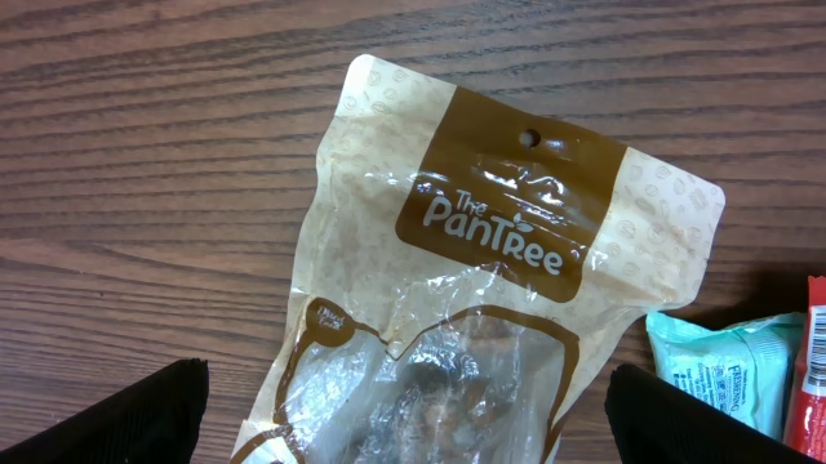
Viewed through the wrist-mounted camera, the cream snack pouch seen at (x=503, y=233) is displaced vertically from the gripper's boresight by 0.7 centimeters up.
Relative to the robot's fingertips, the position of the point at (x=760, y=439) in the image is lower.
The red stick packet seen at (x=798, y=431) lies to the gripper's right.
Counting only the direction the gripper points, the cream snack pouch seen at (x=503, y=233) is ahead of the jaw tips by 6.6 centimeters.
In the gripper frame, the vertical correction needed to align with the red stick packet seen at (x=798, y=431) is 5.7 centimeters down.
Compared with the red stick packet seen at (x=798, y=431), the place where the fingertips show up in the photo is higher.
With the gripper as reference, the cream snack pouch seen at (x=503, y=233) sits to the right.
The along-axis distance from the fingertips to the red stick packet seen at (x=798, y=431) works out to 3.5 centimeters.
